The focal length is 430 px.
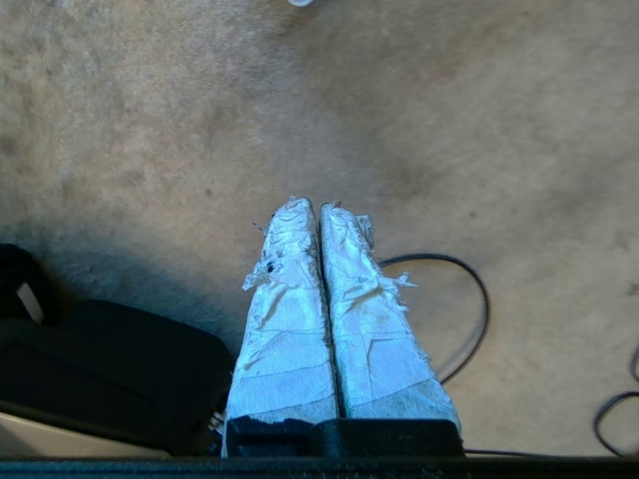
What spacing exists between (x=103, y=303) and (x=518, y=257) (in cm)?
50.1

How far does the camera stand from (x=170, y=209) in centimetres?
46.9

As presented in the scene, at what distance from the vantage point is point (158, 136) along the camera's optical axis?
1.402ft

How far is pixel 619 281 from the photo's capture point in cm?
58.3

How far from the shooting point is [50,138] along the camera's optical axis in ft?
1.36

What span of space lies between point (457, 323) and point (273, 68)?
0.41 m

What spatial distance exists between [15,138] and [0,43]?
0.09 m

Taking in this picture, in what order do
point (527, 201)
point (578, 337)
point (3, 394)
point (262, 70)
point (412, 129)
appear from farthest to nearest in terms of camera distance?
1. point (578, 337)
2. point (527, 201)
3. point (412, 129)
4. point (262, 70)
5. point (3, 394)

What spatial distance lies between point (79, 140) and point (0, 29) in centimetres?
11.5

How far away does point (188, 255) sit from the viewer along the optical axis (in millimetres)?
500

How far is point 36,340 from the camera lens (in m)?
0.31

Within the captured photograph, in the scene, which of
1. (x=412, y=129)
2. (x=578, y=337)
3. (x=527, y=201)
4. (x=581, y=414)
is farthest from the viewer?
(x=581, y=414)

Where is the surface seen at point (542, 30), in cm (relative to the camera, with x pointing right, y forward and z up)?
(20.7, 41.9, 19.6)

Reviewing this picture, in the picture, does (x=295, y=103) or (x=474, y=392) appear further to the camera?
(x=474, y=392)

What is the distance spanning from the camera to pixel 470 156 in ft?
1.55

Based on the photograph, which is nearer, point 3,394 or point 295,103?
point 3,394

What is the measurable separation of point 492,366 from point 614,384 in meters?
0.20

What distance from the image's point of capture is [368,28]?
40.1cm

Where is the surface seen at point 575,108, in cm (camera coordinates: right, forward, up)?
(26.0, 46.0, 13.3)

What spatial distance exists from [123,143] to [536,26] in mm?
415

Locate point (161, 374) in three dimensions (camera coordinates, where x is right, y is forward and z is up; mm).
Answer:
(-149, 390, -127)

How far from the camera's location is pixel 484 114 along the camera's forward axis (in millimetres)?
452
